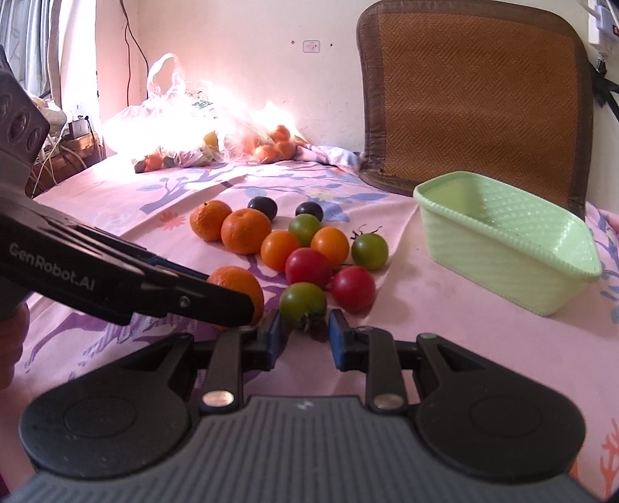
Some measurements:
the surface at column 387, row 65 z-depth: 14.5 inches
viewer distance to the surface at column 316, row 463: 1.5 inches
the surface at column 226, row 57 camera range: 19.7 inches
